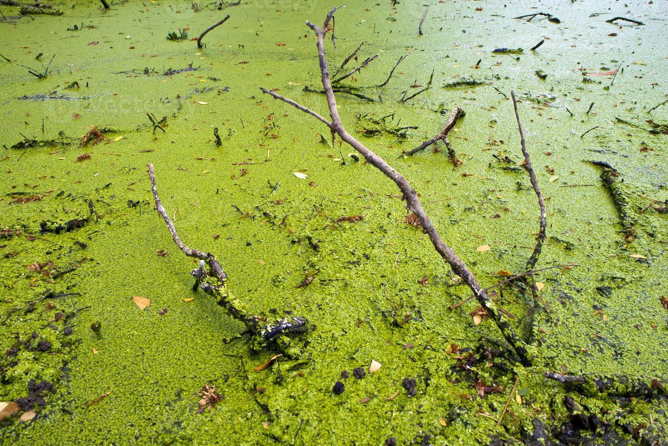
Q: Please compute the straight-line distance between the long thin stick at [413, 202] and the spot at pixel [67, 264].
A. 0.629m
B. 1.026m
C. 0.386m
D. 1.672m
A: B.
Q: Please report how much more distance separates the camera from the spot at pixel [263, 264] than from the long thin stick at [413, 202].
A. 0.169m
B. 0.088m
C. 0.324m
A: C.
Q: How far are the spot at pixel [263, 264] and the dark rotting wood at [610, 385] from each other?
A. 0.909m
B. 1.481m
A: A.
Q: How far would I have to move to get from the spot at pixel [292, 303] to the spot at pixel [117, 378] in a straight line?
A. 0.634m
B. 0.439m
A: B.
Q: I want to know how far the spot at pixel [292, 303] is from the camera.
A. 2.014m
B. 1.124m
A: B.
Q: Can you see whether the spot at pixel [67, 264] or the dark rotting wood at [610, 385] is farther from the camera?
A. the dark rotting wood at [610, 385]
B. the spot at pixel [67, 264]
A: B.
